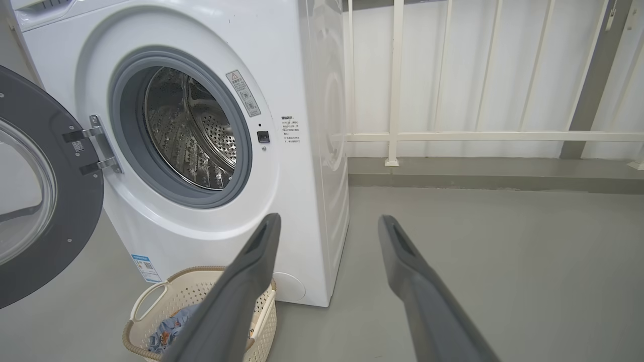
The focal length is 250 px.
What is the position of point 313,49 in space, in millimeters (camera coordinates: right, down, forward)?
(-9, -217, 416)

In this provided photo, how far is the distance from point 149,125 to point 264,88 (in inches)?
14.06

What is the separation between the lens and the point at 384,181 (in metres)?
1.209

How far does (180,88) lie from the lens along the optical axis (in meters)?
0.672

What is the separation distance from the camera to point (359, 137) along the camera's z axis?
1261mm

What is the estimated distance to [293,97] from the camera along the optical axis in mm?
398

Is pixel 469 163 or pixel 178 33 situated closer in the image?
pixel 178 33

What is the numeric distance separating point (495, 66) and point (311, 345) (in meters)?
1.245

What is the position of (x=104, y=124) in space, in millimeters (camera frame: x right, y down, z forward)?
(-464, -117, 529)

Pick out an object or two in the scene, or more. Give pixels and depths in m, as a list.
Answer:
- basket (193, 272): 0.615 m

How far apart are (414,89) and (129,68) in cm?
110.3

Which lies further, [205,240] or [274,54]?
[205,240]

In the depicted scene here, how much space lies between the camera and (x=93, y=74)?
470 millimetres

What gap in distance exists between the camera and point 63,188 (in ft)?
1.564

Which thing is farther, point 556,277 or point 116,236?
point 116,236

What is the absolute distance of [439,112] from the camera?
116.7 centimetres

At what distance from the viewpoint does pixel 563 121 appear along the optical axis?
1058 millimetres

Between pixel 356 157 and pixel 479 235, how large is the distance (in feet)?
2.368
